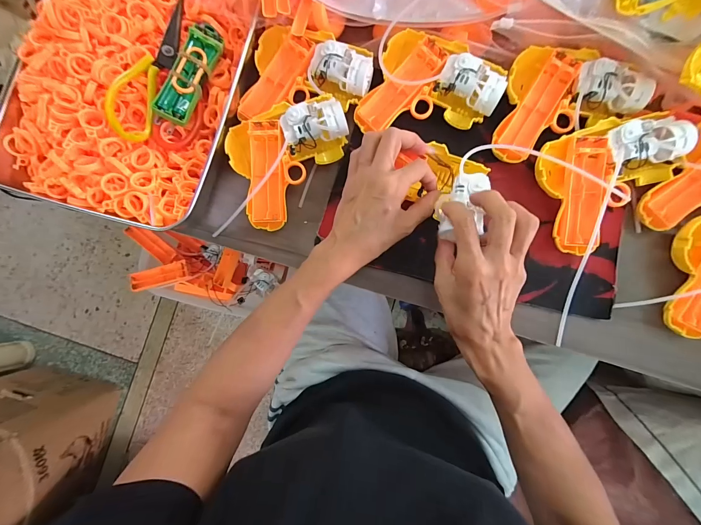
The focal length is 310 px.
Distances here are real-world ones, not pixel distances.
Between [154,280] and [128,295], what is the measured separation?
0.656 m

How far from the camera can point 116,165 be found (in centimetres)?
32.0

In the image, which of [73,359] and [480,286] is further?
[73,359]

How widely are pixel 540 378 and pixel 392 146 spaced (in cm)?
39.8

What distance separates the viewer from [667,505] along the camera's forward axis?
40.1 cm

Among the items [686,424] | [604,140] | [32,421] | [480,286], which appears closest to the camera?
[480,286]

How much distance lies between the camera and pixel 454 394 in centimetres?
42.4

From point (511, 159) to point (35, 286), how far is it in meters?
1.527

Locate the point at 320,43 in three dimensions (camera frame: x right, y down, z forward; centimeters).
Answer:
(-3.3, -24.3, 34.4)

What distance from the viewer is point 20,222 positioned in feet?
3.661

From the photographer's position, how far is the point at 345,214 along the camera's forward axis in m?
0.309

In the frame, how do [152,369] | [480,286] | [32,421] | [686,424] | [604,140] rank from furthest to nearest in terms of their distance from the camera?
[152,369]
[32,421]
[686,424]
[604,140]
[480,286]

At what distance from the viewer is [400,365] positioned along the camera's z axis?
0.447m

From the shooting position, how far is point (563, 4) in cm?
29.4

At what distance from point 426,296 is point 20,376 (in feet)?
4.322

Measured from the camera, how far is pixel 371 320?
48.8cm

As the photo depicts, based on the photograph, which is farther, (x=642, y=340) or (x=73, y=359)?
(x=73, y=359)

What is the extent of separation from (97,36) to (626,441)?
2.688ft

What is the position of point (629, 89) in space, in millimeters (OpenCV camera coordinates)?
(283, -175, 315)

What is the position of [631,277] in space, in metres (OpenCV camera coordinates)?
(0.297, 0.016, 0.329)

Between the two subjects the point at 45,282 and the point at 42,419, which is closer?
the point at 42,419

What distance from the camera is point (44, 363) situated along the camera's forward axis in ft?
3.469

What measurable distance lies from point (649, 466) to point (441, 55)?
581 millimetres
